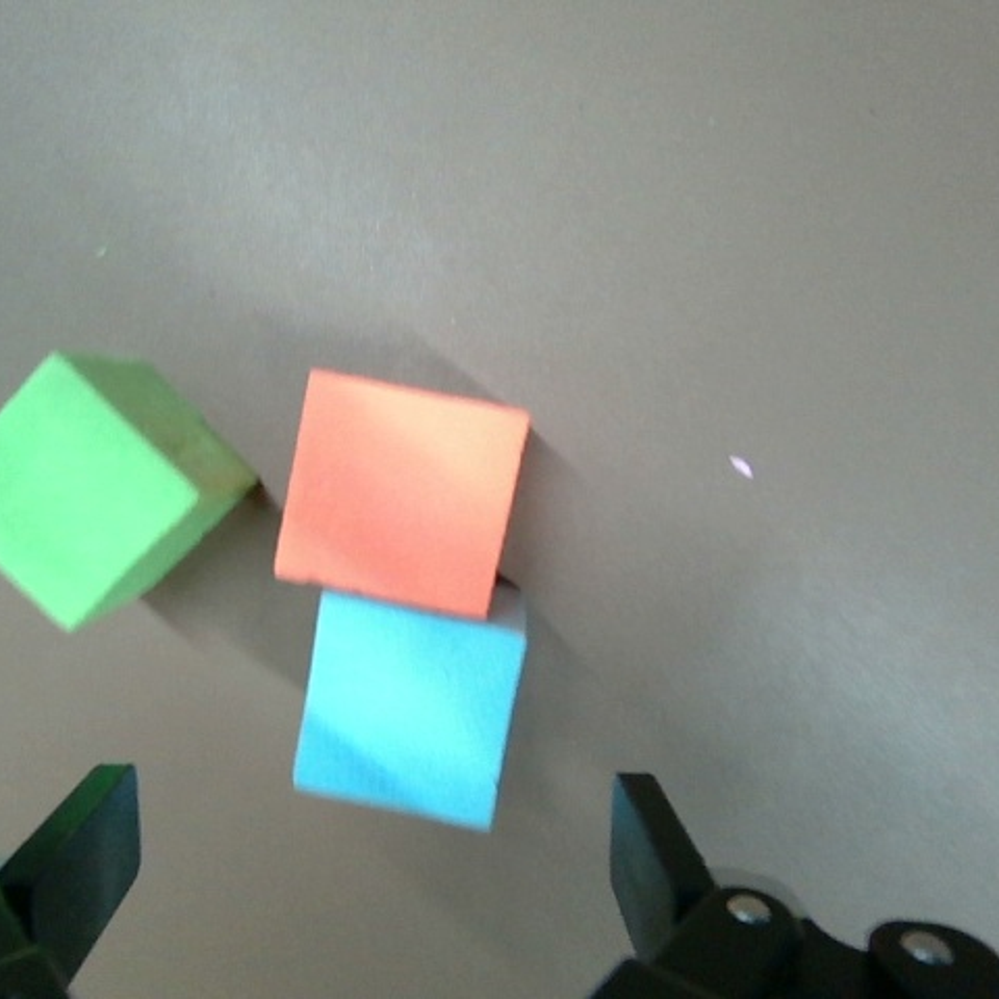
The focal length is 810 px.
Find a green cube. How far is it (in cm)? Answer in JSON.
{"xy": [86, 485], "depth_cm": 23.2}
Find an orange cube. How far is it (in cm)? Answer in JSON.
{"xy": [402, 492], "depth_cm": 22.6}
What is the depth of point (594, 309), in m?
0.272
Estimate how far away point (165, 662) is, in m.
0.299
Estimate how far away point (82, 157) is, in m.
0.281
